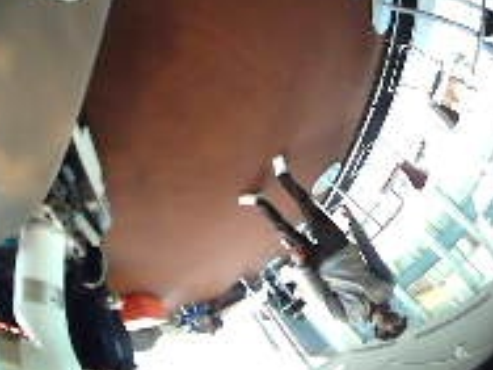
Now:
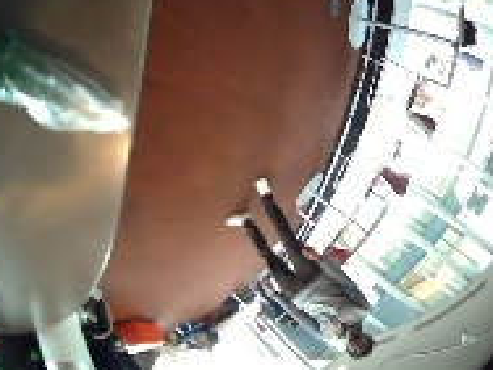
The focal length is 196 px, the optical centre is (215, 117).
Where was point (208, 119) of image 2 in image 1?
[224, 90]
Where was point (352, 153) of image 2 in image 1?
[373, 142]
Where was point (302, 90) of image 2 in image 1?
[323, 70]
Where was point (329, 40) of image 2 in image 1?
[350, 21]
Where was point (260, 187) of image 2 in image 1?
[277, 165]
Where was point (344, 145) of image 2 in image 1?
[365, 134]
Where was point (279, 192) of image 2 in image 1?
[295, 177]
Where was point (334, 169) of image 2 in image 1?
[353, 157]
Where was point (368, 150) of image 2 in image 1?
[389, 142]
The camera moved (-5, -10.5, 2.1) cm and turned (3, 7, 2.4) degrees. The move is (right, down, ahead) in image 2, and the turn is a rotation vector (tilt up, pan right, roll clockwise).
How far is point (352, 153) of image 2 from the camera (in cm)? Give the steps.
In image 1: (373, 142)
Lens distortion: too large to triangulate
Estimated depth: about 227.0 cm
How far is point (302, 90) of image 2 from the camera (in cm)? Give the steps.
In image 1: (323, 70)
Lens distortion: too large to triangulate
Estimated depth: about 147.9 cm
